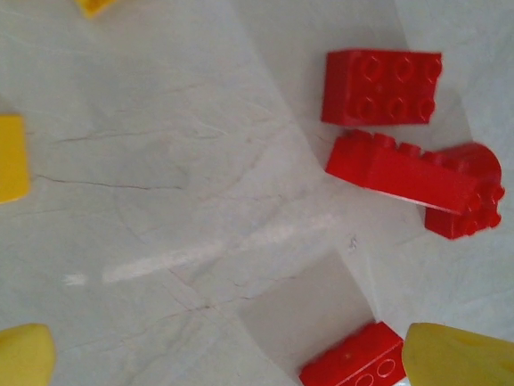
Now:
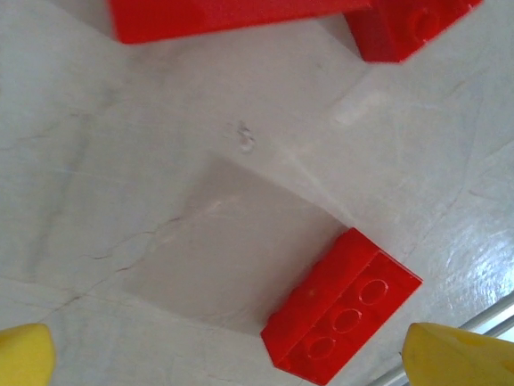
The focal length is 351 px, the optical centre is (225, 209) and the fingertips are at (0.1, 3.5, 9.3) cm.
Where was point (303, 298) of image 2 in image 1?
[339, 358]
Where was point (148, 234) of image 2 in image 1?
[272, 280]
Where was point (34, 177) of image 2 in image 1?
[237, 221]
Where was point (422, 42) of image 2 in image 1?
[465, 234]
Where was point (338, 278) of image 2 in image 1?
[371, 351]
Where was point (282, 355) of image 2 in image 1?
out of view
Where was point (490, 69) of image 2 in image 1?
[476, 256]
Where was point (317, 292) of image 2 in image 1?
[352, 357]
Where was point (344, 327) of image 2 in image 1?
out of view
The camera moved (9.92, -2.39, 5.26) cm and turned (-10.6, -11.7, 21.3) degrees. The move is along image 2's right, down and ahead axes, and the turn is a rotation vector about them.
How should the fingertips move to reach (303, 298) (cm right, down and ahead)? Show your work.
Same point in image 1: (339, 358)
Lens distortion: small
Corrected for the turn = (339, 358) rotated by (10.6, 11.7, -21.3) degrees = (454, 232)
Parallax in x = 454 - 303 = 151 px
Pixels from centre = 454 - 225 = 229 px
Depth = (focal length * move right - pixels from centre * move ahead) / parallax = (351 * 9.92 - 229 * 5.26) / 151 = (3481.92 - 1204.54) / 151 = 2277.38 / 151 = 15.1 cm
Right of the camera = (x - centre x) * depth / focal length = (303 - 225) * 15.1 / 351 = 3.4 cm
Down from the camera = (y - centre y) * depth / focal length = (298 - 209) * 15.1 / 351 = 3.8 cm
Offset = (right, down, depth) - fingertips = (3.4, 3.8, 15.1) - (0.1, 3.5, 9.3) = (3.3, 0.3, 5.8) cm
Would closing now pinch that exact spot? no
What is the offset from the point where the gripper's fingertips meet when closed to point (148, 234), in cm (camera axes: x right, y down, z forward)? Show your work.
Same point in image 1: (272, 280)
Lens distortion: small
Corrected for the turn = (272, 280) rotated by (10.6, 11.7, -21.3) degrees = (357, 181)
Parallax in x = 357 - 148 = 209 px
Pixels from centre = 357 - 225 = 132 px
Depth = (focal length * move right - pixels from centre * move ahead) / parallax = (351 * 9.92 - 132 * 5.26) / 209 = (3481.92 - 694.32) / 209 = 2787.6 / 209 = 13.3 cm
Right of the camera = (x - centre x) * depth / focal length = (148 - 225) * 13.3 / 351 = -2.9 cm
Down from the camera = (y - centre y) * depth / focal length = (234 - 209) * 13.3 / 351 = 0.9 cm
Offset = (right, down, depth) - fingertips = (-2.9, 0.9, 13.3) - (0.1, 3.5, 9.3) = (-3.0, -2.6, 4.0) cm
Would closing now pinch that exact spot? no
